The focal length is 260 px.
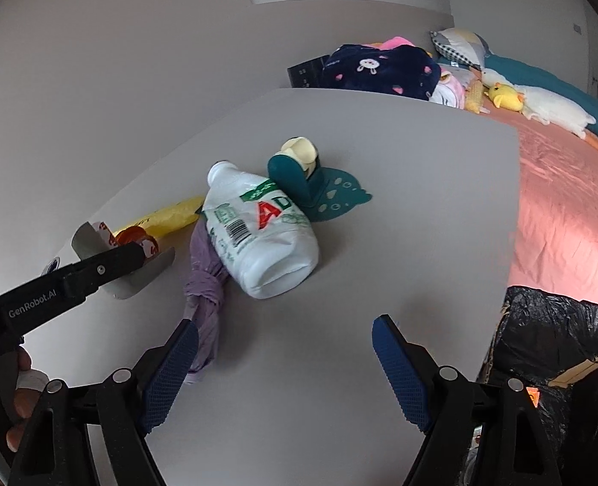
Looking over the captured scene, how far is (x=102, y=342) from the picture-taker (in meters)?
0.169

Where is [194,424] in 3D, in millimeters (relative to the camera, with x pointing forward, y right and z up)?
(120, -62, -109)

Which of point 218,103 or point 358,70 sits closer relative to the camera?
point 218,103

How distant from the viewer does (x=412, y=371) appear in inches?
2.91

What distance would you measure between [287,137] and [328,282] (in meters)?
0.228

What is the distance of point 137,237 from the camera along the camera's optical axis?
0.187 meters

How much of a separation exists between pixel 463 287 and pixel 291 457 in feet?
0.471

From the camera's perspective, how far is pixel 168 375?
0.077 meters

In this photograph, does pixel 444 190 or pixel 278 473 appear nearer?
pixel 278 473

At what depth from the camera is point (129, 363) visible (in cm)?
15.3

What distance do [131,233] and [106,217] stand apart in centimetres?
18.2

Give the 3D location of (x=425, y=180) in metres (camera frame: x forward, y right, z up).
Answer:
(0.217, 0.116, 0.058)

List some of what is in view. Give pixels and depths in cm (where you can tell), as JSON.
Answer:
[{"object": "bin bag", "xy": [558, 341]}, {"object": "purple bag", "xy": [203, 289], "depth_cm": 15.7}, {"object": "carton", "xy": [134, 279], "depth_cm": 15.1}, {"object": "bottle", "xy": [258, 238], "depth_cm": 15.3}]

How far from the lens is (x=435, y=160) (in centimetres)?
23.5

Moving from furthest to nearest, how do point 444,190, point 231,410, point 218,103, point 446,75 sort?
point 446,75 > point 218,103 > point 444,190 > point 231,410

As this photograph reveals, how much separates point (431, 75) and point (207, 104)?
0.474 metres

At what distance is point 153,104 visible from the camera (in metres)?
0.343

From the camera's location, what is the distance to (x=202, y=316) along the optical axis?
144mm
